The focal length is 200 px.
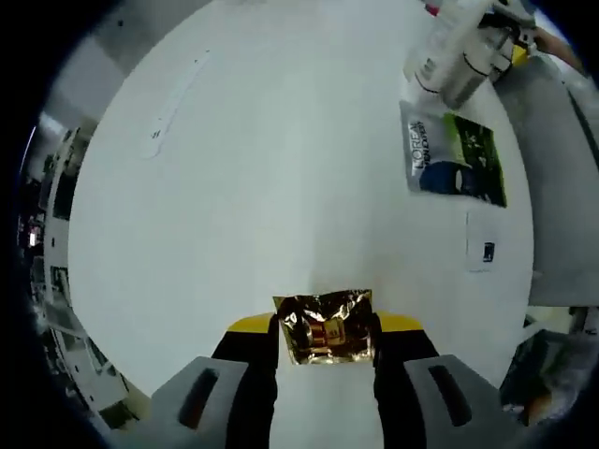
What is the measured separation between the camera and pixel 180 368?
165mm

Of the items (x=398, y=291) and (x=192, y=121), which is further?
(x=192, y=121)

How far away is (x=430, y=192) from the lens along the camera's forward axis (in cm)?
17.5

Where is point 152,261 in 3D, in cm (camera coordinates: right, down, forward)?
(-21.4, 4.0, 18.4)

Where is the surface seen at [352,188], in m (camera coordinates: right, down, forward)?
(0.031, -0.039, 0.180)

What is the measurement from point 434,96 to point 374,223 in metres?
0.176

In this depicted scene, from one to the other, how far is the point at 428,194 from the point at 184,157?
286 millimetres

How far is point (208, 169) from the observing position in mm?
191

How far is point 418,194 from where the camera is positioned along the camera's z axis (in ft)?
0.576

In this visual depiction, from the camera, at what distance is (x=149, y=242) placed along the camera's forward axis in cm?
18.6

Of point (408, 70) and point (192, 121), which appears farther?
point (192, 121)

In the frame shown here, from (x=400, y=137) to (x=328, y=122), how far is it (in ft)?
0.257

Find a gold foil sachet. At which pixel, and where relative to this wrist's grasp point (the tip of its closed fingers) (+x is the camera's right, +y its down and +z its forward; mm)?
[326, 325], offset (7, 12, -5)

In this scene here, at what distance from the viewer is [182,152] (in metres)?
0.198

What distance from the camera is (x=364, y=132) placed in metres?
0.186

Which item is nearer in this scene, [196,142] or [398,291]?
[398,291]

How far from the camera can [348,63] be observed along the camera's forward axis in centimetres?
20.3

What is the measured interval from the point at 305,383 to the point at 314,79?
35.6 cm
